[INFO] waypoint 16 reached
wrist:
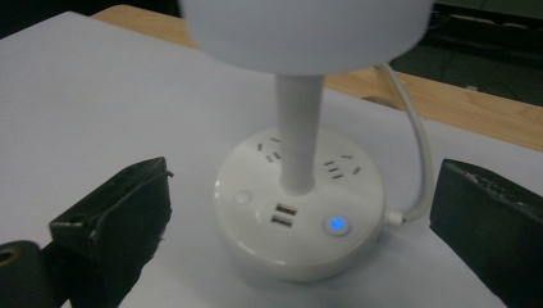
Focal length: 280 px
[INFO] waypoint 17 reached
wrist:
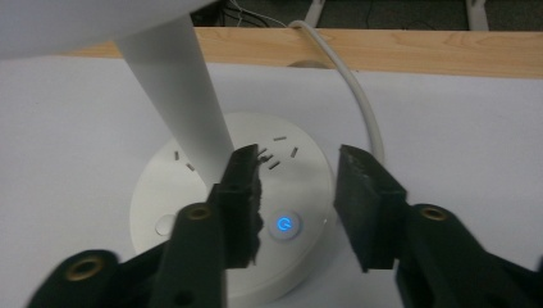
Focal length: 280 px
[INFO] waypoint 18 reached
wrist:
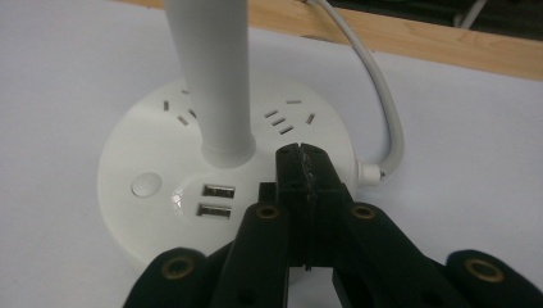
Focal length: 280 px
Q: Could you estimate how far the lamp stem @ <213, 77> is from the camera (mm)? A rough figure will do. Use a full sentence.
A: The lamp stem @ <213, 77> lies at roughly 85 mm from the camera.
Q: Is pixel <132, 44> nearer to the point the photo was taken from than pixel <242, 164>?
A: no
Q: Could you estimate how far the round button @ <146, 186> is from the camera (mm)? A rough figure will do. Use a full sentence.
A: The distance between the camera and the round button @ <146, 186> comes out to 116 mm.
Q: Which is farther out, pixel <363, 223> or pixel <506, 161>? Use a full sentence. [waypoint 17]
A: When pixel <363, 223> and pixel <506, 161> are compared by camera distance, the farther is pixel <506, 161>.
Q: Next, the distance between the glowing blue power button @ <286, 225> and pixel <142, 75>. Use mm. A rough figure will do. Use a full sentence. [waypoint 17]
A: A straight line from the glowing blue power button @ <286, 225> to pixel <142, 75> would be 92 mm long.
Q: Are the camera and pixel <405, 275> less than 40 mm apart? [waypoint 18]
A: no
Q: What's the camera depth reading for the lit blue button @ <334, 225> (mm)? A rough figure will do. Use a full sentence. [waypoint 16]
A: The lit blue button @ <334, 225> is at a depth of 169 mm.
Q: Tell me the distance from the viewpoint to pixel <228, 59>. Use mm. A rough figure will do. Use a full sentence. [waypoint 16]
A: The distance between the camera and pixel <228, 59> comes out to 90 mm.
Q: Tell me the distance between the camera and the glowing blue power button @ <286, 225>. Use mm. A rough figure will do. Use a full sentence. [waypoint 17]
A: In camera coordinates, the glowing blue power button @ <286, 225> has a depth of 138 mm.
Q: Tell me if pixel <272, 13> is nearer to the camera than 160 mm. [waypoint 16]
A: yes
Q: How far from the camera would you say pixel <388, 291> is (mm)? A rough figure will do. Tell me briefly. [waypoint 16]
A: In camera coordinates, pixel <388, 291> has a depth of 171 mm.
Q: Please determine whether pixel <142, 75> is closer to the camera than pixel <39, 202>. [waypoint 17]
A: yes
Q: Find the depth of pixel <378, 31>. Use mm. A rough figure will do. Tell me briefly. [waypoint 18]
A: From the lens, pixel <378, 31> is about 275 mm away.
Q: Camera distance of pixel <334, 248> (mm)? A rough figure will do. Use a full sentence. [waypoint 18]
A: From where the picture was taken, pixel <334, 248> is about 77 mm away.
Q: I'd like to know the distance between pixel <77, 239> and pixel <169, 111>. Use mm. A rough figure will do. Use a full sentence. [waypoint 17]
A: The real-world distance between pixel <77, 239> and pixel <169, 111> is approximately 143 mm.
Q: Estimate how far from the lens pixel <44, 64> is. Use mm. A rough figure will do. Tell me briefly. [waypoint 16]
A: The depth of pixel <44, 64> is 372 mm.
